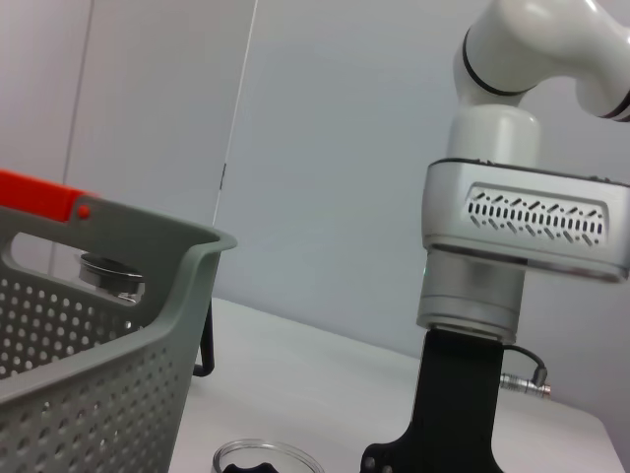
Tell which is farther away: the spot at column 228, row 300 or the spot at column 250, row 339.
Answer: The spot at column 228, row 300.
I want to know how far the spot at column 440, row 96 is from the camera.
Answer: Approximately 80.7 centimetres.
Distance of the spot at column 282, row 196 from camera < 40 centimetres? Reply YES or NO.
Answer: NO.
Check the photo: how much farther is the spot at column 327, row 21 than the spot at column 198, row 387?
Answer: Approximately 25.8 centimetres.
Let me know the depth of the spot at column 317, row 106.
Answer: Approximately 85.1 centimetres.
